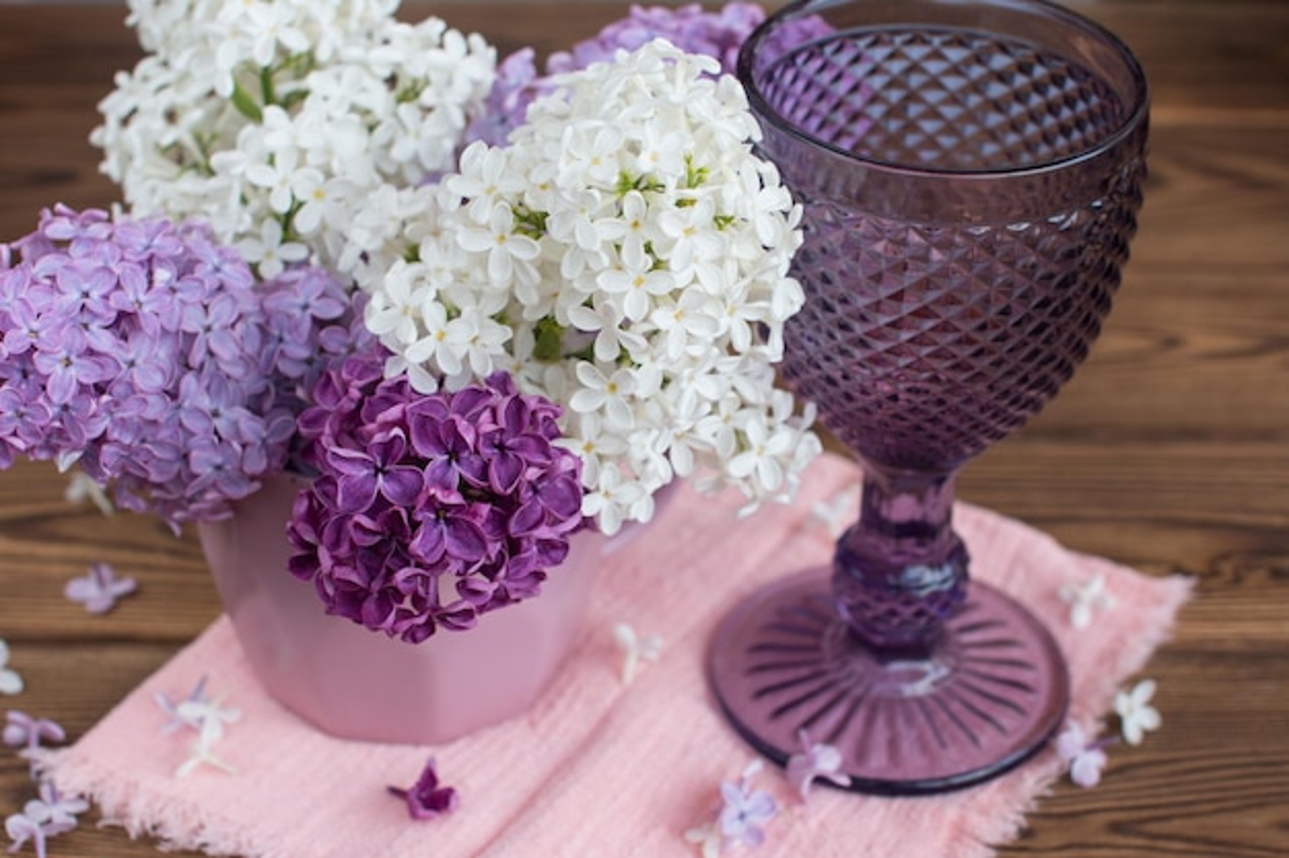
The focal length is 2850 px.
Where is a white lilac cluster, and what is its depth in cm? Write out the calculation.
Location: (612, 280)
Opposite edges: (484, 145), (789, 490)
Span in the image = √((789 - 484)² + (490 - 145)²) = 460 px
True span ≈ 9.2 cm
Depth = focal length · true span / span in the image = 2850 · 9.2 / 460 = 57.0 cm
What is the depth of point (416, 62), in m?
0.626
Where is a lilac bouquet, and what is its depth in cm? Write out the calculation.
Location: (429, 498)
Opposite edges: (295, 505), (581, 494)
Span in the image = √((581 - 295)² + (505 - 494)²) = 286 px
True span ≈ 5.6 cm
Depth = focal length · true span / span in the image = 2850 · 5.6 / 286 = 55.8 cm
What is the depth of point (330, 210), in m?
0.612
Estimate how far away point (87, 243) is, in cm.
58.0
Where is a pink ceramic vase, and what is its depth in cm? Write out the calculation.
Location: (379, 663)
Opposite edges: (227, 610), (556, 667)
Span in the image = √((556 - 227)² + (667 - 610)²) = 334 px
True span ≈ 7.4 cm
Depth = focal length · true span / span in the image = 2850 · 7.4 / 334 = 63.1 cm
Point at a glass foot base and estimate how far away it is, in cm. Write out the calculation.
Location: (898, 696)
Opposite edges: (709, 667), (1063, 708)
Span in the image = √((1063 - 709)² + (708 - 667)²) = 356 px
True span ≈ 8.3 cm
Depth = focal length · true span / span in the image = 2850 · 8.3 / 356 = 66.4 cm
